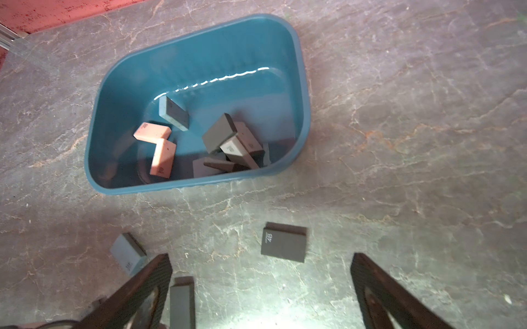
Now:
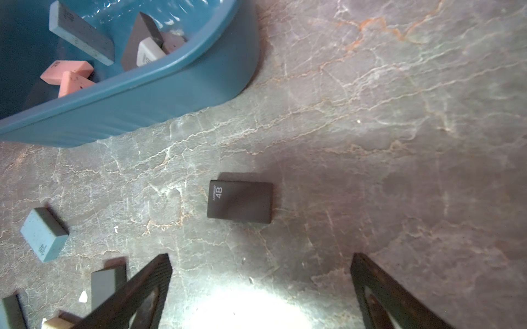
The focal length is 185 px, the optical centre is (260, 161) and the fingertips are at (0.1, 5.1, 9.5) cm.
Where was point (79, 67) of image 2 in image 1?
[163, 132]
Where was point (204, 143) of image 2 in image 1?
[256, 199]
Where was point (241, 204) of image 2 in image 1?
[284, 247]
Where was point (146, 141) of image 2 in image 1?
[212, 191]
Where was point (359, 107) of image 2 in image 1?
[364, 189]
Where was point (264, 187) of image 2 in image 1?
[301, 237]
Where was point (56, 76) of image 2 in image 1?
[146, 136]
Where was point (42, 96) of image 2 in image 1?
[128, 144]
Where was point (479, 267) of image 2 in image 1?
[435, 302]
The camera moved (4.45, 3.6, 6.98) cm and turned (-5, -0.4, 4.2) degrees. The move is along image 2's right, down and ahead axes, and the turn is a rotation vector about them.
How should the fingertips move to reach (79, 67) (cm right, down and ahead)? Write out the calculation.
In image 1: (163, 132)
Lens distortion: small
With the camera's turn undone = (163, 132) rotated by (5, 0.4, -4.2) degrees = (161, 123)
Parallax in x = 161 − 79 = 82 px
Pixels from centre = 161 − 260 = -99 px
Depth = (focal length × move right − pixels from centre × move ahead) / parallax = (185 × 4.45 − (-99) × 6.98) / 82 = (823.25 − (-691.02)) / 82 = 1514.27 / 82 = 18.5 cm
Right of the camera ≈ -18.2 cm
Down from the camera ≈ -8.7 cm
Offset = (right, down, depth) − fingertips = (-18.2, -8.7, 18.5) − (0.1, 5.1, 9.5) = (-18.3, -13.8, 9.0) cm
Between the fingers? no
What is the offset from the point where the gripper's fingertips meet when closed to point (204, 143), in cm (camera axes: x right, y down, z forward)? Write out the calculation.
In image 1: (256, 199)
Lens distortion: small
With the camera's turn undone = (256, 199) rotated by (5, 0.4, -4.2) degrees = (260, 183)
Parallax in x = 260 − 204 = 56 px
Pixels from centre = 260 − 260 = 0 px
Depth = (focal length × move right − pixels from centre × move ahead) / parallax = (185 × 4.45 − 0 × 6.98) / 56 = (823.25 − 0) / 56 = 823.25 / 56 = 14.7 cm
Right of the camera = (x − centre x) × depth / focal length = (204 − 260) × 14.7 / 185 = -4.4 cm
Down from the camera = (y − centre y) × depth / focal length = (143 − 161) × 14.7 / 185 = -1.4 cm
Offset = (right, down, depth) − fingertips = (-4.4, -1.4, 14.7) − (0.1, 5.1, 9.5) = (-4.5, -6.5, 5.2) cm
Between the fingers? no
